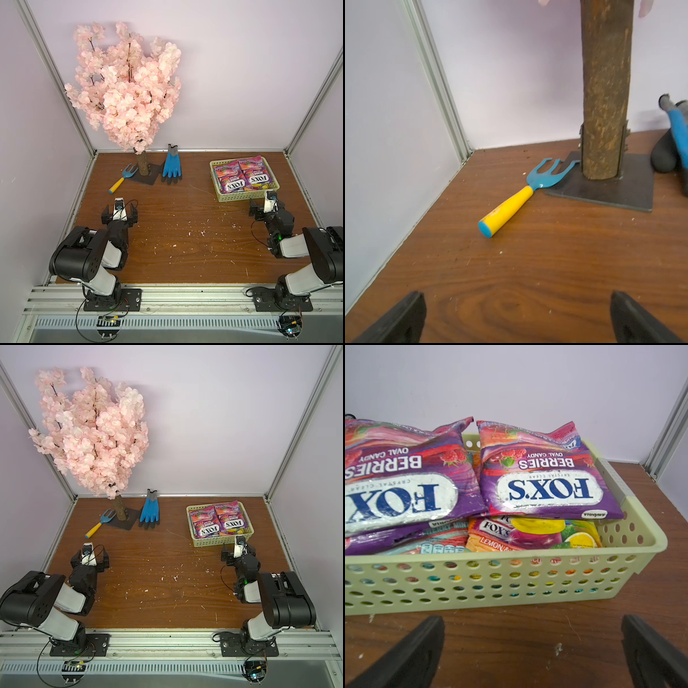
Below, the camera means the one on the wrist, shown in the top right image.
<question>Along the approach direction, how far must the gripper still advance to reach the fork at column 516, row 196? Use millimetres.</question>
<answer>197 mm</answer>
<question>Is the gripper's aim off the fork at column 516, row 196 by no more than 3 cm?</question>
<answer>nope</answer>
